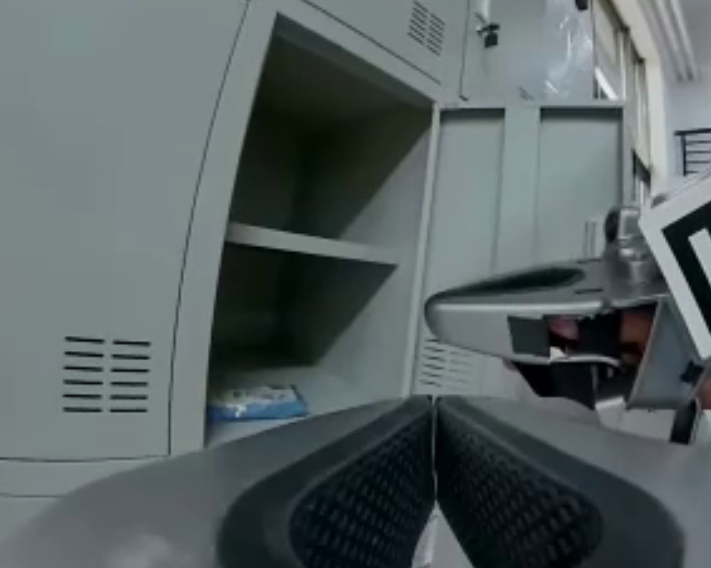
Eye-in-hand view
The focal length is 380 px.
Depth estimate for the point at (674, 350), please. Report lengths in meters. Looks like 0.13 meters.
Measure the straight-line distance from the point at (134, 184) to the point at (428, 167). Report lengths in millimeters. It's about 340 millimeters.
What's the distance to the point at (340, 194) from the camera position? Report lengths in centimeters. That's 66 centimeters.
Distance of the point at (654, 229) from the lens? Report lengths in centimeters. Depth: 12 centimeters.
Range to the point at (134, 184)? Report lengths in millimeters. Around 277 millimeters.
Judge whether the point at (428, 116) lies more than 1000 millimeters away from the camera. No
